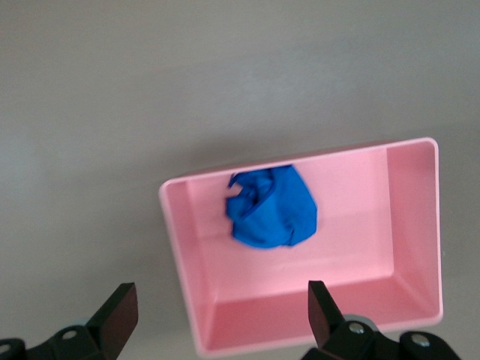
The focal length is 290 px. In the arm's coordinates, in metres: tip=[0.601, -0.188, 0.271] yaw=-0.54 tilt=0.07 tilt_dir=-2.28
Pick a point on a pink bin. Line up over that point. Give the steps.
Pink bin: at (373, 247)
Going straight down, the gripper lands at: (234, 187)
Gap right in the picture: about 0.220 m
Gap up in the picture: about -0.100 m
Picture right, in the arm's axes = (cos(yaw), sin(yaw)) = (cos(-0.54), sin(-0.54)) = (0.858, -0.514)
Picture up, in the arm's axes = (-sin(yaw), cos(yaw)) = (0.514, 0.858)
Move = gap right * picture right + gap up * picture up = 0.220 * (0.858, -0.514) + (-0.100) * (0.514, 0.858) = (0.137, -0.199) m
New position = tip + move = (0.601, -0.188) + (0.137, -0.199) = (0.738, -0.387) m
Distance to move = sqrt(0.137^2 + (-0.199)^2) = 0.242 m
Already lined up (within 0.02 m)? 0.242 >= 0.02, so no
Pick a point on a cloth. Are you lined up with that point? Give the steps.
Cloth: at (272, 213)
Going straight down, the gripper lands at: (234, 187)
Gap right in the picture: about 0.052 m
Gap up in the picture: about -0.024 m
Picture right, in the arm's axes = (cos(yaw), sin(yaw)) = (cos(-0.54), sin(-0.54)) = (0.858, -0.514)
Picture up, in the arm's axes = (-sin(yaw), cos(yaw)) = (0.514, 0.858)
Move = gap right * picture right + gap up * picture up = 0.052 * (0.858, -0.514) + (-0.024) * (0.514, 0.858) = (0.032, -0.047) m
New position = tip + move = (0.601, -0.188) + (0.032, -0.047) = (0.633, -0.235) m
Distance to move = sqrt(0.032^2 + (-0.047)^2) = 0.057 m
Lined up (within 0.02 m)? 0.057 >= 0.02, so no
